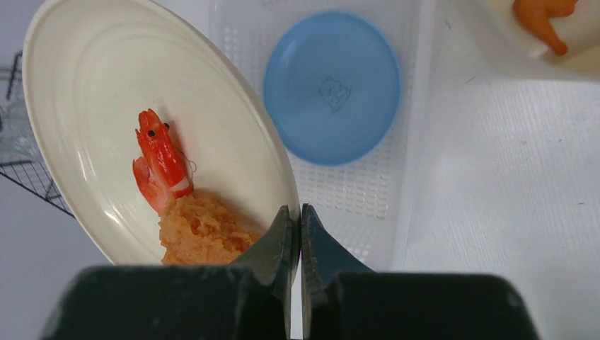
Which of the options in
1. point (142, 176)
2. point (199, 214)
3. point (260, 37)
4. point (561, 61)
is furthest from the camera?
point (260, 37)

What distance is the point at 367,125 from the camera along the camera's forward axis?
1.324ft

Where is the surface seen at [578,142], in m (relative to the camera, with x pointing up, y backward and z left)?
(0.032, -0.313, -0.287)

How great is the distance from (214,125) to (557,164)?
0.363m

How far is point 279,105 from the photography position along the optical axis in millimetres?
454

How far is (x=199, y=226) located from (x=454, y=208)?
335mm

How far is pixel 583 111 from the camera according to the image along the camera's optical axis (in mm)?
306

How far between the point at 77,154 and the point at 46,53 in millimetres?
67

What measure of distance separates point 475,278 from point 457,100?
1.241 feet

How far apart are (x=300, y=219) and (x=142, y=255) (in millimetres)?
152

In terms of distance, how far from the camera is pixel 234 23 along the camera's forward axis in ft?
1.599

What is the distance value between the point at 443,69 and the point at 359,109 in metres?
0.109

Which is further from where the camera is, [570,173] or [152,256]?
[570,173]

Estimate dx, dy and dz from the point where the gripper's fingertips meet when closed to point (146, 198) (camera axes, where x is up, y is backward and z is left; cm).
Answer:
(0.2, -3.9, 9.4)

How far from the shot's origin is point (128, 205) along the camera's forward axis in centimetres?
20.7

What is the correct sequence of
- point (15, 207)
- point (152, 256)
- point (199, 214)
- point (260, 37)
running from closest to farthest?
point (199, 214) < point (152, 256) < point (260, 37) < point (15, 207)

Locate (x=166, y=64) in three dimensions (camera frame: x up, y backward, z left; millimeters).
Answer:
(52, -147, 65)

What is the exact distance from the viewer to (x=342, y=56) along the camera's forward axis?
0.403 m

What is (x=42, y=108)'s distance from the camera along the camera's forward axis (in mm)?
182

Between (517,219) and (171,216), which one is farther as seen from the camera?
(517,219)

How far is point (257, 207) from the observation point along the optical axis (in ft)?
0.522

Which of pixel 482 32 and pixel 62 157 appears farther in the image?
pixel 482 32

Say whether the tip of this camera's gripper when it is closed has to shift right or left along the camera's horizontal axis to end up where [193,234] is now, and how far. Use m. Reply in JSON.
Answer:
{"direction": "left", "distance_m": 0.054}

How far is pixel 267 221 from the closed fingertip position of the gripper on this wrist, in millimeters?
19

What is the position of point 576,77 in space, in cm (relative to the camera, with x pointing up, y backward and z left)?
(9.5, -30.3, -27.6)

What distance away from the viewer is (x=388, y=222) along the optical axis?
1.419ft

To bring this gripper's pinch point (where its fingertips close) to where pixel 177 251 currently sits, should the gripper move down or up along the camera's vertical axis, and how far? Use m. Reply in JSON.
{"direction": "down", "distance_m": 0.026}
